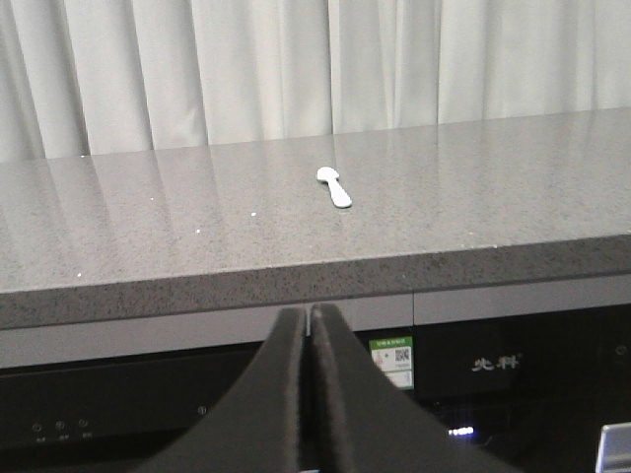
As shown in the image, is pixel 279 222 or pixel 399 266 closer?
pixel 399 266

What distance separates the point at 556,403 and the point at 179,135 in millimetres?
843

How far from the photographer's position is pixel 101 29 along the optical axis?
98.4cm

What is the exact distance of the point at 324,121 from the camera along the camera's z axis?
1.064m

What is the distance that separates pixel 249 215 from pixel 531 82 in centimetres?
76.9

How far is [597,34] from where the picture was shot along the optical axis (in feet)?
3.404

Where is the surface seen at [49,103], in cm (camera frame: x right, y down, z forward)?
(-54.3, -23.6, 104.9)

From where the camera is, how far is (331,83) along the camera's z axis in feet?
3.407

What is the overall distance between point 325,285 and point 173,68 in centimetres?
71.6

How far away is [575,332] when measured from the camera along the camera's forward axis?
51.3 cm

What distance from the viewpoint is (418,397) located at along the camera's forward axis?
0.533m

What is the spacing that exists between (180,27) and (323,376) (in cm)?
101.8

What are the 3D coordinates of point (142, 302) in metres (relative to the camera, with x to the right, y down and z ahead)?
(-0.156, 0.085, 0.472)

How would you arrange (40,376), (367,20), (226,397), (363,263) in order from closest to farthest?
(226,397), (363,263), (40,376), (367,20)

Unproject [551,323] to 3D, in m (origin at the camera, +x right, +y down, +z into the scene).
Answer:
(0.256, 0.113, 0.508)

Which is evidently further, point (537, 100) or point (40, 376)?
point (537, 100)

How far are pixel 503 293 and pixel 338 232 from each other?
6.94 inches

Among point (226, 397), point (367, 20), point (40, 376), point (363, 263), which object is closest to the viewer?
point (226, 397)

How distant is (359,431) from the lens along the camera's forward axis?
6.8 cm

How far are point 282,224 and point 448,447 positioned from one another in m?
0.506

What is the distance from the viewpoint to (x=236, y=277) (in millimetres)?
466

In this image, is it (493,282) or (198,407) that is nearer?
(493,282)

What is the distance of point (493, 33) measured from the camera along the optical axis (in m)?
1.029
